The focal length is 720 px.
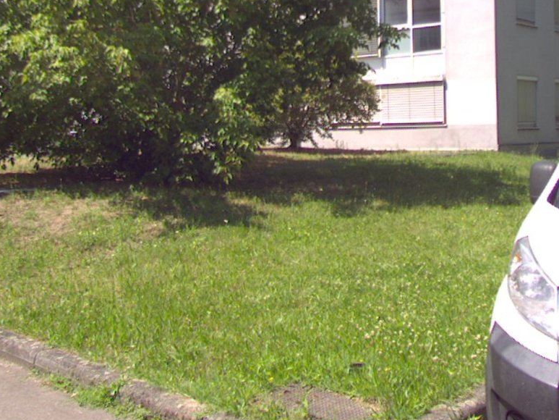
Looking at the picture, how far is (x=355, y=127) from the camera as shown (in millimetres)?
19637

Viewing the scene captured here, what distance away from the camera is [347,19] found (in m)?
9.94

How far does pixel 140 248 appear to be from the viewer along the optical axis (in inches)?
321

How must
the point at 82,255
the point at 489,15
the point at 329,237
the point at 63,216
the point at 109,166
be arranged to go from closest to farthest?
the point at 82,255 < the point at 329,237 < the point at 63,216 < the point at 109,166 < the point at 489,15

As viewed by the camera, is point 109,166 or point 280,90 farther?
point 109,166

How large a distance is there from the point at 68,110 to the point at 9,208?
1503 mm

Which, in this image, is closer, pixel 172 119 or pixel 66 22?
pixel 66 22

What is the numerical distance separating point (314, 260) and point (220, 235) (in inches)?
56.4

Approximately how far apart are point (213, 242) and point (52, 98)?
119 inches

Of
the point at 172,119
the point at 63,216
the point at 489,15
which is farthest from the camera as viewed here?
the point at 489,15

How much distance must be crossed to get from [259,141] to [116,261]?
2484 millimetres

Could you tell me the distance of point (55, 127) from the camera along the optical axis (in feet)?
32.4

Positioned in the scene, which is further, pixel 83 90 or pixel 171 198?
pixel 171 198

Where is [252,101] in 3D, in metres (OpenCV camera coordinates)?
(-0.37, -1.47, 9.93)

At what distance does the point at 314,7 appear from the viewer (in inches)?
404

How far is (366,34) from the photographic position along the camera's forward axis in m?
10.1

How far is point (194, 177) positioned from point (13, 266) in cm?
297

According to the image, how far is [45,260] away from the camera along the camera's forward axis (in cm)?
800

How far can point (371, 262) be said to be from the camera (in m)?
7.57

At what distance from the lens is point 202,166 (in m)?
10.2

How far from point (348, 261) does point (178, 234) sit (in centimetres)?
221

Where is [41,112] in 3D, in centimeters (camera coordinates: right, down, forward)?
(-306, -123, 927)

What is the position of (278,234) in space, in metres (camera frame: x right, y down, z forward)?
(-0.01, 0.26, 8.48)
